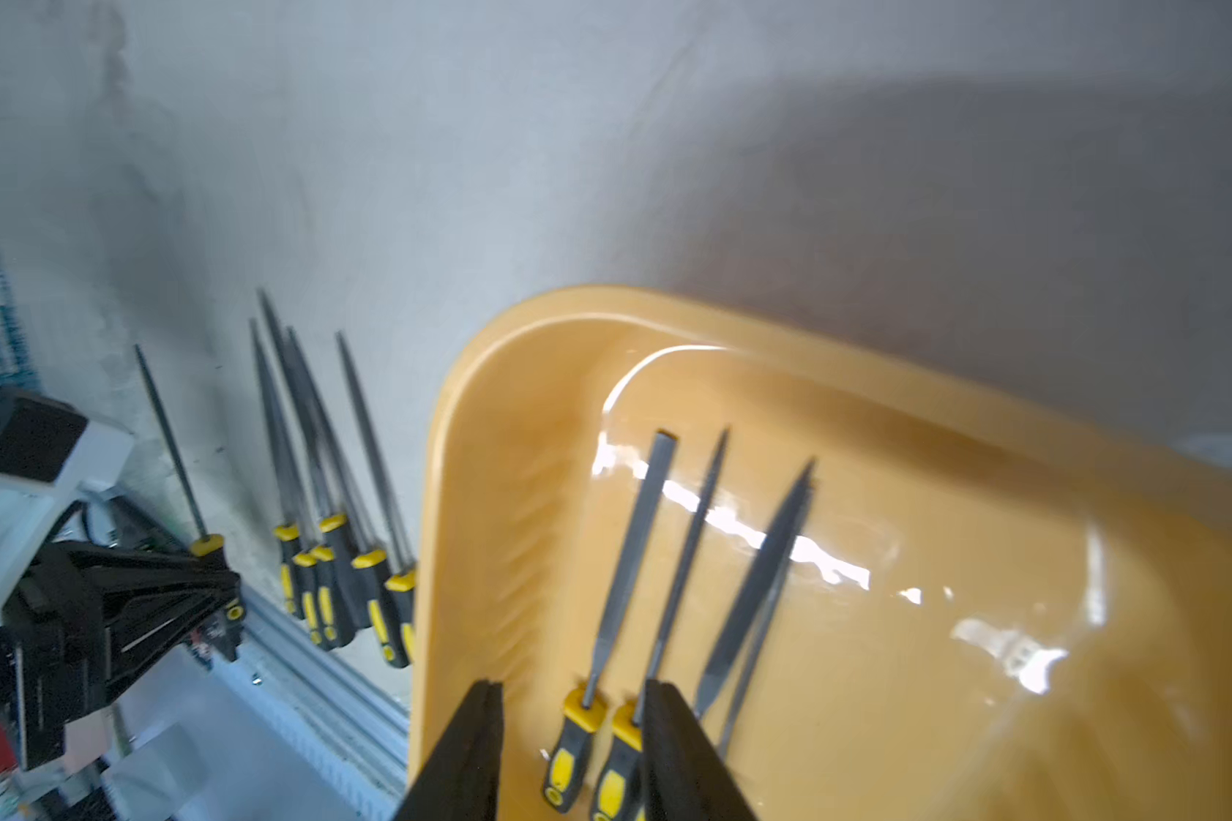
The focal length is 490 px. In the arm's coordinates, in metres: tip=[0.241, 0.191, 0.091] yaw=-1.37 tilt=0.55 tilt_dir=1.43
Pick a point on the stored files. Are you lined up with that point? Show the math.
Stored files: at (626, 562)
Spot straight below the gripper: (696, 541)
Offset right in the image ~ -0.023 m
Offset up in the image ~ -0.015 m
Image right, in the arm's axes = (cos(yaw), sin(yaw)) = (cos(-1.37), sin(-1.37)) = (0.199, -0.980)
Image up, in the arm's axes = (-sin(yaw), cos(yaw)) = (0.980, 0.199)
Move = offset right * image right + offset up * image up = -0.023 * (0.199, -0.980) + (-0.015) * (0.980, 0.199) = (-0.019, 0.020) m
New position = tip + move = (0.241, 0.191) + (-0.019, 0.020) = (0.222, 0.211) m
Length of the move = sqrt((-0.019)**2 + 0.020**2) = 0.028 m
Lined up (within 0.02 m)? 0.028 >= 0.02, so no
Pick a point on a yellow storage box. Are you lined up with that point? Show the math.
Yellow storage box: at (1017, 546)
Spot straight below the gripper: (696, 541)
Offset right in the image ~ 0.077 m
Offset up in the image ~ 0.019 m
Image right, in the arm's axes = (cos(yaw), sin(yaw)) = (cos(-1.37), sin(-1.37)) = (0.199, -0.980)
Image up, in the arm's axes = (-sin(yaw), cos(yaw)) = (0.980, 0.199)
Move = offset right * image right + offset up * image up = 0.077 * (0.199, -0.980) + 0.019 * (0.980, 0.199) = (0.034, -0.072) m
New position = tip + move = (0.241, 0.191) + (0.034, -0.072) = (0.275, 0.119) m
Length of the move = sqrt(0.034**2 + (-0.072)**2) = 0.080 m
Lined up (within 0.02 m)? 0.080 >= 0.02, so no
